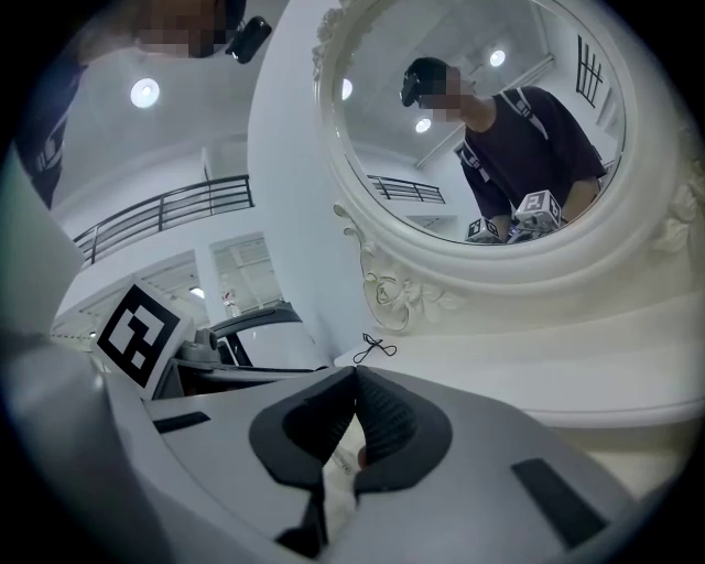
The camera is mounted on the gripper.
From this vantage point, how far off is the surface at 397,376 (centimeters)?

9.2 centimeters

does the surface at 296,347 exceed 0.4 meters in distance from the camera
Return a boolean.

true

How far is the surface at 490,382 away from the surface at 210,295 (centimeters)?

250.7 centimeters

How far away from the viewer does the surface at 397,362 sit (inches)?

9.3 inches

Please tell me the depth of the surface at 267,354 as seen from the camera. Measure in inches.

20.9 inches

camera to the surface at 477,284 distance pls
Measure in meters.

0.171 meters

